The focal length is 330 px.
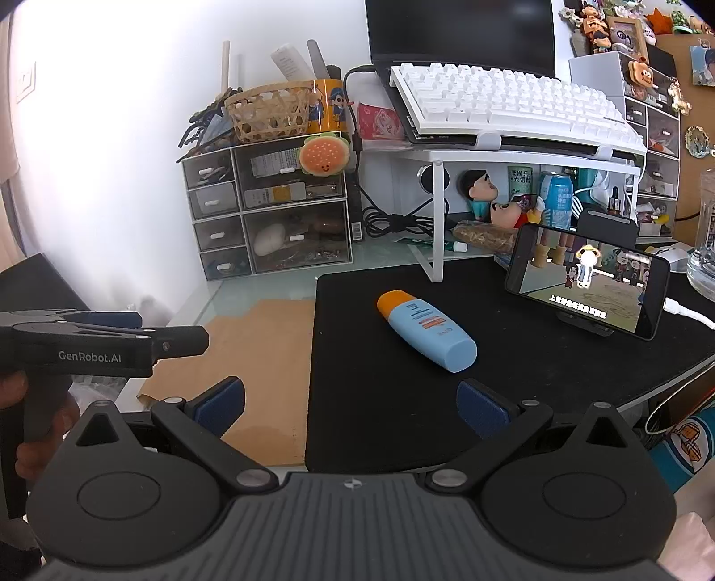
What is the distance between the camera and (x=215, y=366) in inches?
10.90

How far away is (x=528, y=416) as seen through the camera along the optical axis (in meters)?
0.08

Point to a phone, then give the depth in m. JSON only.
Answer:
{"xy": [586, 286], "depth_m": 0.256}

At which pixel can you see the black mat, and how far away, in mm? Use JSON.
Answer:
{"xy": [447, 402], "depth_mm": 215}

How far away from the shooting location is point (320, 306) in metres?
0.36

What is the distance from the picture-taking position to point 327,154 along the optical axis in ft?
1.24

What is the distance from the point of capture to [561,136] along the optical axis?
295mm

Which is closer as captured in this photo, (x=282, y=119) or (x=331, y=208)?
(x=282, y=119)

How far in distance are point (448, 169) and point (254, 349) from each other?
480 millimetres

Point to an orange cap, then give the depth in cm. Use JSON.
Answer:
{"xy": [393, 301], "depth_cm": 30.1}

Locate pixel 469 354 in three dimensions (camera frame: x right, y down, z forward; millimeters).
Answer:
(90, 41, 242)

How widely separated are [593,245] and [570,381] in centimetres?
13.9

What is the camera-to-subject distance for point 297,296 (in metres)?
0.40

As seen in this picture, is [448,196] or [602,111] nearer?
[602,111]

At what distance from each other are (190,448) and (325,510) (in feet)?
0.11

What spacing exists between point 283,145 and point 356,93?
0.509 ft

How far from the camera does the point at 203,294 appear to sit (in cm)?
43.0

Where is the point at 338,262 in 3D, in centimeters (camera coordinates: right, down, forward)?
(-2.0, -5.6, 47.7)

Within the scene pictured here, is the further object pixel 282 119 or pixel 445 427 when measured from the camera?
pixel 282 119

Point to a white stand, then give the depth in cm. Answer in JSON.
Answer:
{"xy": [492, 156], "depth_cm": 31.1}

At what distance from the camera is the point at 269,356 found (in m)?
0.28
